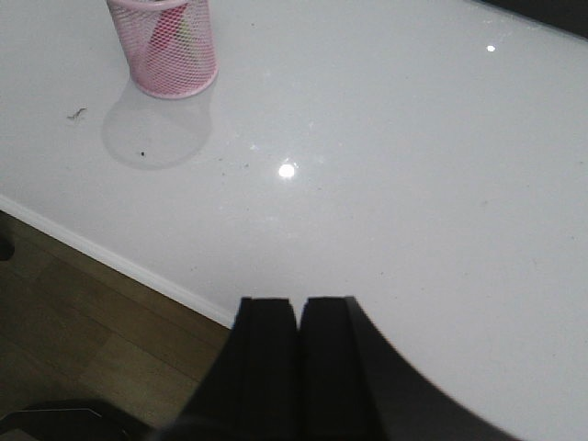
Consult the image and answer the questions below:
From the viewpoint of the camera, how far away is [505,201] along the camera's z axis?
14.91 inches

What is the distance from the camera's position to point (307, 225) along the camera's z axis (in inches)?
14.20

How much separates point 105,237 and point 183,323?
2.170 feet

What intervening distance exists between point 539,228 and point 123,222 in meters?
0.332

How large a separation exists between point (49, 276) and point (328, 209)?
2.797 ft

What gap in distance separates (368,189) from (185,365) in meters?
0.721

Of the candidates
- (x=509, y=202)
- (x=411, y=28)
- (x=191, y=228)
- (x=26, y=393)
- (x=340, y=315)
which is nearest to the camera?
(x=340, y=315)

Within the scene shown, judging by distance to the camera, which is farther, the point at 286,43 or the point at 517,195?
the point at 286,43

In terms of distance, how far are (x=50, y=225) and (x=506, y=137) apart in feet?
1.292

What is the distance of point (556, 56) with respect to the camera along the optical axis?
0.467 metres

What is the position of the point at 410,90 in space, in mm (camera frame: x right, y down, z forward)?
(114, -115, 437)

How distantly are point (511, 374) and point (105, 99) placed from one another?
0.398 m

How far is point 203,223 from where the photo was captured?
1.173 ft

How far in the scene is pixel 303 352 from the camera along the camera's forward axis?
0.093 meters

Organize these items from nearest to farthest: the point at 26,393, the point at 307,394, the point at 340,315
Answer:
the point at 307,394 → the point at 340,315 → the point at 26,393

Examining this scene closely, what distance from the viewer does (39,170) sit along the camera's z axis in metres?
0.376

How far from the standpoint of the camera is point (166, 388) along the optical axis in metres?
0.929

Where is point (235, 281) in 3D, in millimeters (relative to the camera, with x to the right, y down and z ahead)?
(-41, 53, 335)

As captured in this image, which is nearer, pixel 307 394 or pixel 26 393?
pixel 307 394

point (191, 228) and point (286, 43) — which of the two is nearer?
point (191, 228)

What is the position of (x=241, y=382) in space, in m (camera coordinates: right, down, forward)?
(-0.009, 0.031, 0.081)

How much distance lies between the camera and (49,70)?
43.0 centimetres

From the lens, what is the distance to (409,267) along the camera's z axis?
346mm
